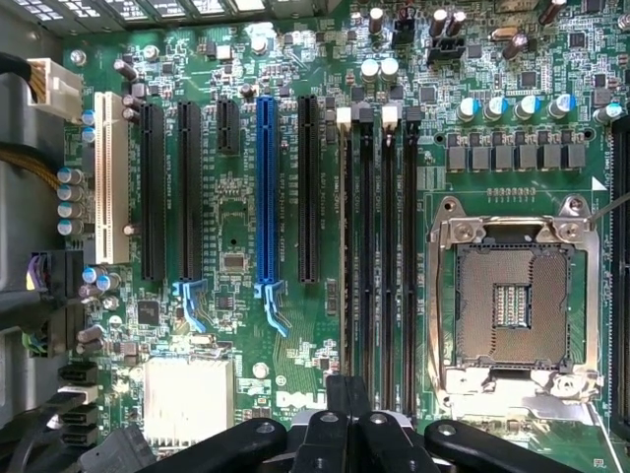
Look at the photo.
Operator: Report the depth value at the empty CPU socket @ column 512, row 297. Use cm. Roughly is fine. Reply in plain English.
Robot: Measured from the camera, the empty CPU socket @ column 512, row 297 is 18 centimetres away.
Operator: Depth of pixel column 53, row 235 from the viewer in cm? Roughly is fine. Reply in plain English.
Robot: The range from the camera to pixel column 53, row 235 is 21 centimetres.
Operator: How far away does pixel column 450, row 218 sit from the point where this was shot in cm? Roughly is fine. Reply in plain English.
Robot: In this image, the depth of pixel column 450, row 218 is roughly 18 centimetres.
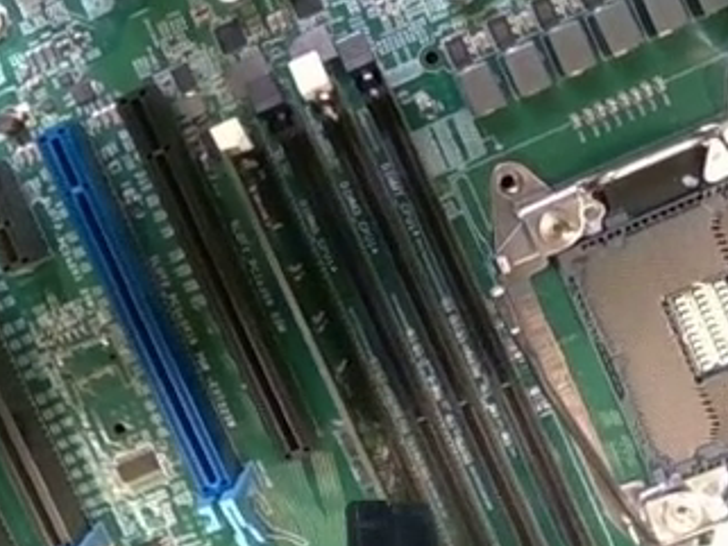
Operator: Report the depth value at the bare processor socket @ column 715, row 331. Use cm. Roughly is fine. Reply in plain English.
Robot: Measured from the camera, the bare processor socket @ column 715, row 331 is 20 centimetres away.
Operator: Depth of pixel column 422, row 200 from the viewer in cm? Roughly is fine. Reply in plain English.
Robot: The range from the camera to pixel column 422, row 200 is 20 centimetres.
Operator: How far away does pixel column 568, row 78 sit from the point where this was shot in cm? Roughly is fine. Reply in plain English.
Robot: In this image, the depth of pixel column 568, row 78 is roughly 20 centimetres.
